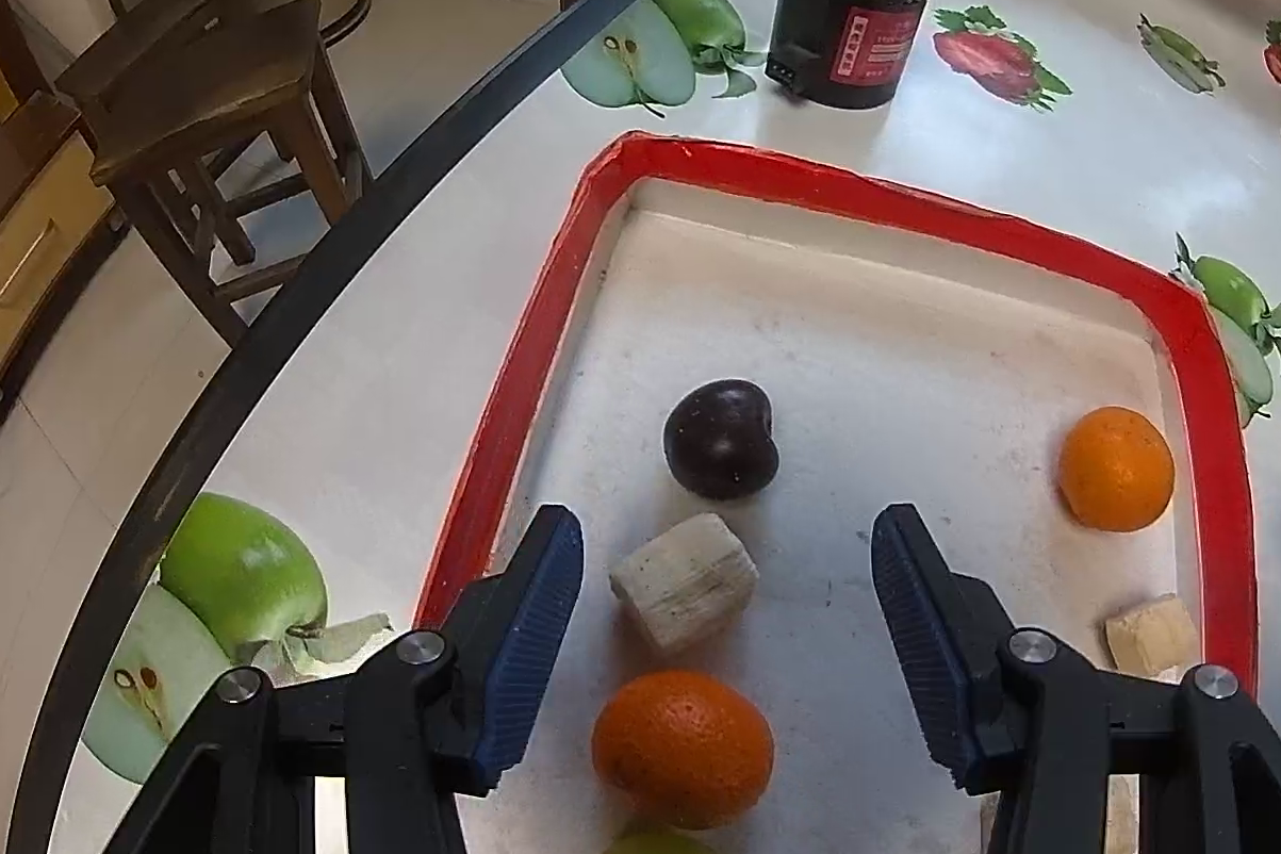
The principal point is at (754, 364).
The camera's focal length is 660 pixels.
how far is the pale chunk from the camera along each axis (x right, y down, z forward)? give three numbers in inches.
(-0.3, 2.0, 5.0)

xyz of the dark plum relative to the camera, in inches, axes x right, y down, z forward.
(0.0, 0.8, 5.7)

